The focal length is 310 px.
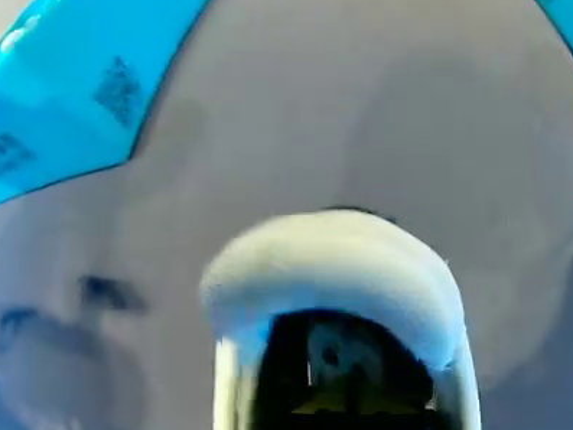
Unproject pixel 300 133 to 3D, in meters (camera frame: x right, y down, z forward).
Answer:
(0.007, -0.052, 0.189)

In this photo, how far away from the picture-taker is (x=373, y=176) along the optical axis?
16.9 centimetres

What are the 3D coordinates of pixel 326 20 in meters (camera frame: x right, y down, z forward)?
(0.024, -0.175, 0.232)

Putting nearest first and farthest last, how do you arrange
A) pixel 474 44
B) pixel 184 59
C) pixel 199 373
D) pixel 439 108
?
pixel 199 373, pixel 439 108, pixel 474 44, pixel 184 59

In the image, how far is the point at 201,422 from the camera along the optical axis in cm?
14.1

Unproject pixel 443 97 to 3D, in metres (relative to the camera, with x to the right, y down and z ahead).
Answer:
(0.103, -0.087, 0.182)

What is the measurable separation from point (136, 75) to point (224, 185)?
13.1 centimetres

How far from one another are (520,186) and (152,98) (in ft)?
0.940

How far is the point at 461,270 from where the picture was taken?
14.1 cm

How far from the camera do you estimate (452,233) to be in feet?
0.488

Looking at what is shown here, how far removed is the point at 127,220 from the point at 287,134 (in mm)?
124

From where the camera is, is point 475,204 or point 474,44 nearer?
point 475,204

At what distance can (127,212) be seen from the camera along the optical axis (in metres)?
0.198

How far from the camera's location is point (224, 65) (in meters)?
0.230

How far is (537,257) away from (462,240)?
0.052m

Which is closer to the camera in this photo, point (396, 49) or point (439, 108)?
point (439, 108)

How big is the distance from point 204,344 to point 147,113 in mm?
188

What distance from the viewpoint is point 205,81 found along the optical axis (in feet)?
0.744

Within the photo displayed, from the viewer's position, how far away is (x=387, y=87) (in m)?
0.192

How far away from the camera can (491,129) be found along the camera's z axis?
0.548 ft

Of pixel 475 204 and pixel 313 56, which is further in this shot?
pixel 313 56

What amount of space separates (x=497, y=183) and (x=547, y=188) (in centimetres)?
4.2

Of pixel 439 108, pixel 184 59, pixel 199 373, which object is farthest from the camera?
pixel 184 59
